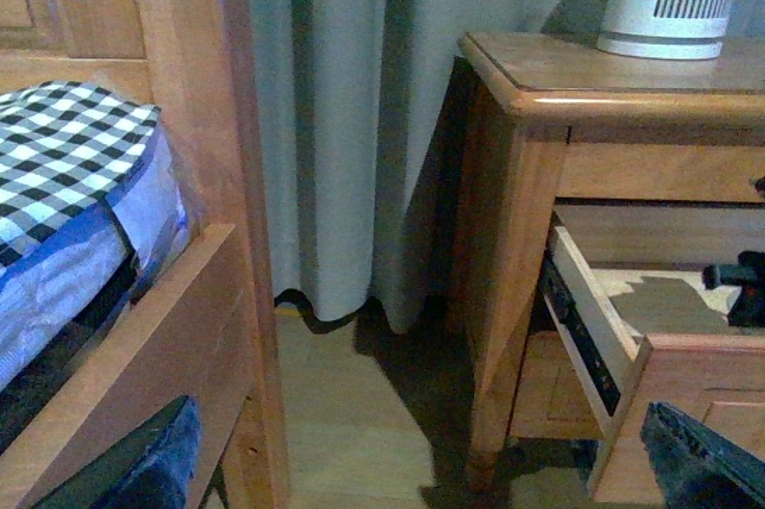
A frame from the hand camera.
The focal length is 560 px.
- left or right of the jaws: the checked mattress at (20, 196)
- left
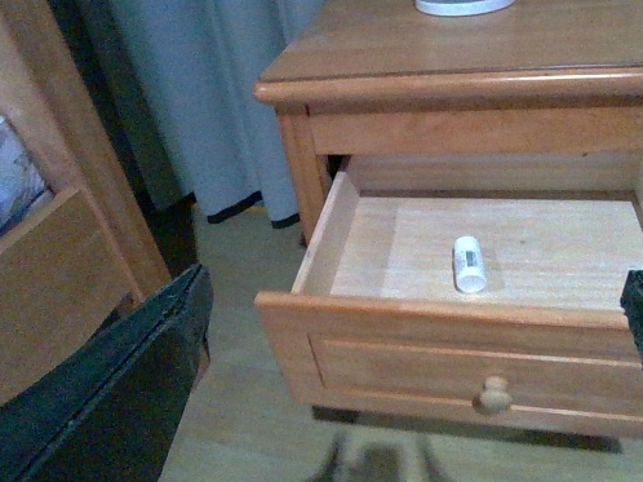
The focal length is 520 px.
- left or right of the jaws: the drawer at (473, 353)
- right
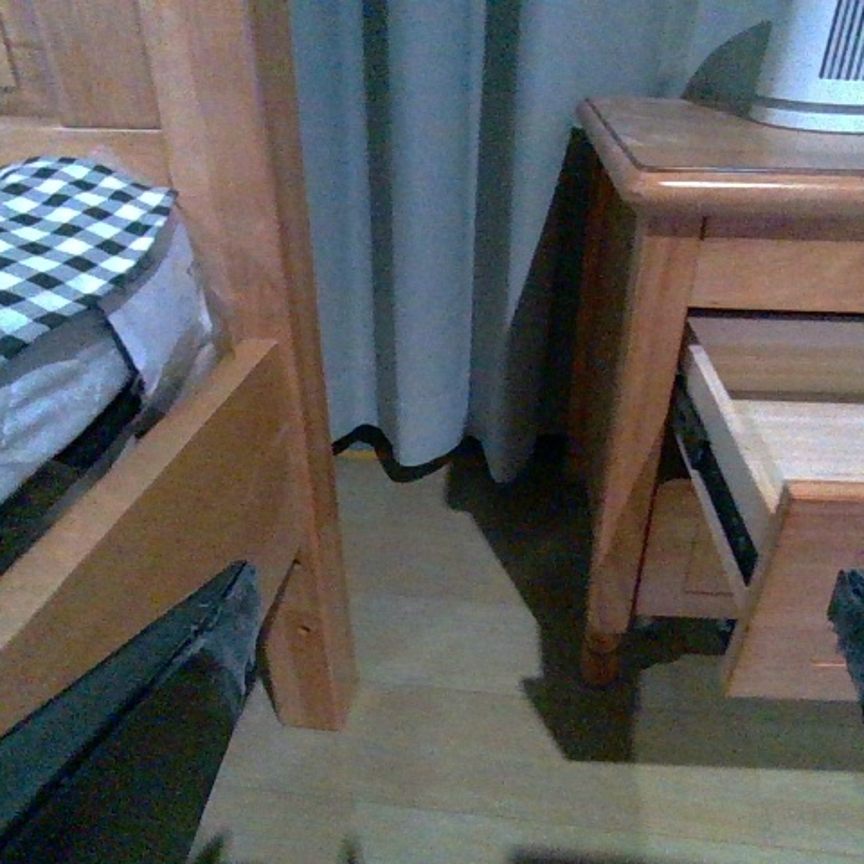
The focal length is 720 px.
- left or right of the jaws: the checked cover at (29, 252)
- left
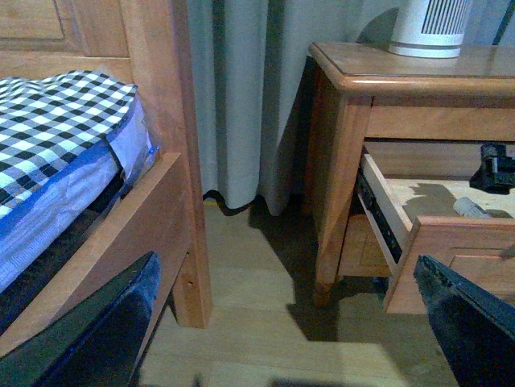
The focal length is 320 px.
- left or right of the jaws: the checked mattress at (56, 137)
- left
